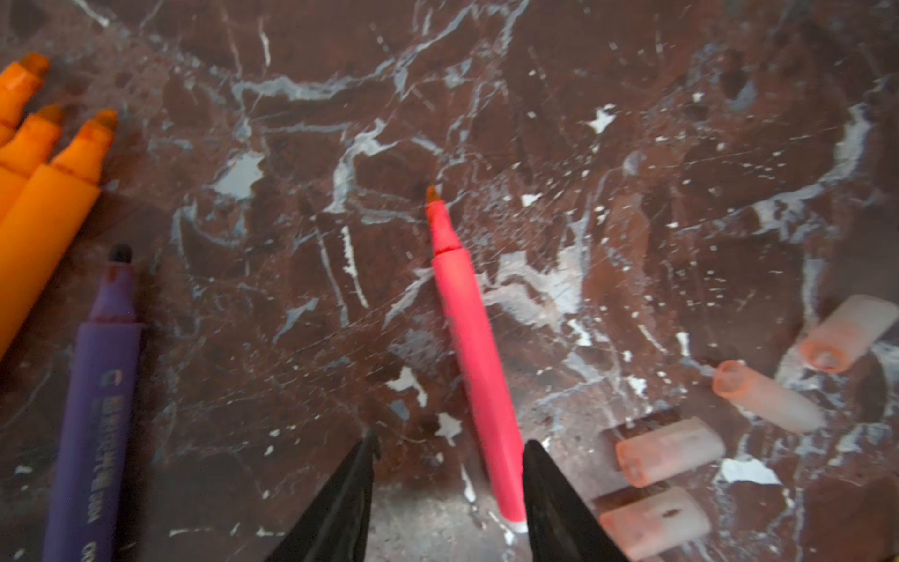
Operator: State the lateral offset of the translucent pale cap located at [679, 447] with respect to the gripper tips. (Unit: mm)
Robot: 91 millimetres right
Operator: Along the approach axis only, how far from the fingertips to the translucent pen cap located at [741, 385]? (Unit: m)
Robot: Approx. 0.033 metres
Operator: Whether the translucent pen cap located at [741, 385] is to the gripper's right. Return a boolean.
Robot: True
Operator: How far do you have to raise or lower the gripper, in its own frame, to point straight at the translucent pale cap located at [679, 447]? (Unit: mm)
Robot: 21 millimetres down
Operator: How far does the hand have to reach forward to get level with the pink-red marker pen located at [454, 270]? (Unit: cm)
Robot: Approx. 4.6 centimetres
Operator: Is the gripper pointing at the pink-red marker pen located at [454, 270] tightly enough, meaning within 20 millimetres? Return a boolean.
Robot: False
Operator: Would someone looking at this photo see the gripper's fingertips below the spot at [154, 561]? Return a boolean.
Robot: False
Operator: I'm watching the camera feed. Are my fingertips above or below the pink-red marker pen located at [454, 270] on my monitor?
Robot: Below
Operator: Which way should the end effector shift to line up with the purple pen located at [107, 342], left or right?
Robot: Left
